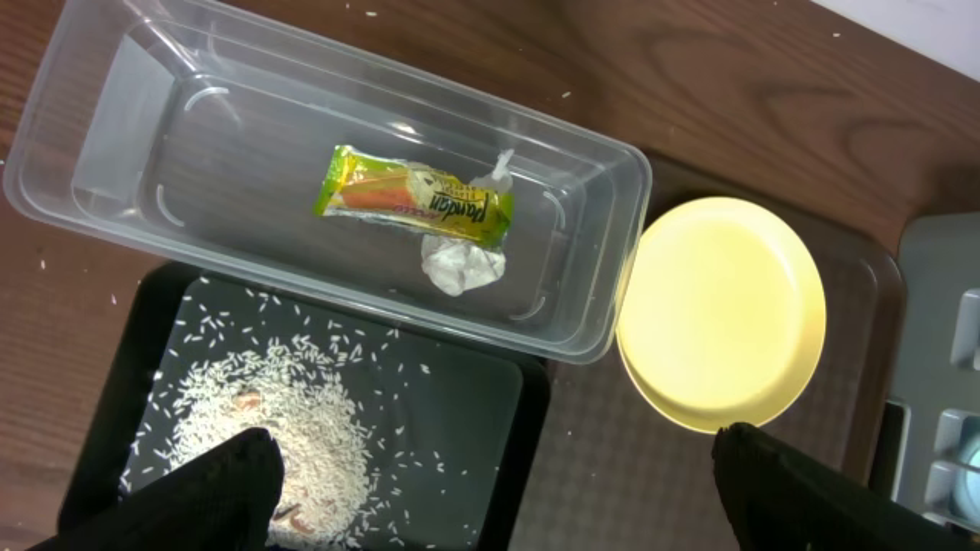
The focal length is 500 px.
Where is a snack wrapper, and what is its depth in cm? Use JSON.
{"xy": [417, 199], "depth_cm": 33.6}
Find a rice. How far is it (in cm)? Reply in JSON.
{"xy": [291, 436], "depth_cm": 35.1}
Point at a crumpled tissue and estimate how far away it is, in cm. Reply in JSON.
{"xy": [463, 264], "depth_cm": 34.4}
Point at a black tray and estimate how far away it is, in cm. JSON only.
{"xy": [506, 414], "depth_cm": 38.0}
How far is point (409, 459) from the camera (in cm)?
36.6
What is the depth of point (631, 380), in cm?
39.7
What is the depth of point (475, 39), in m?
0.39
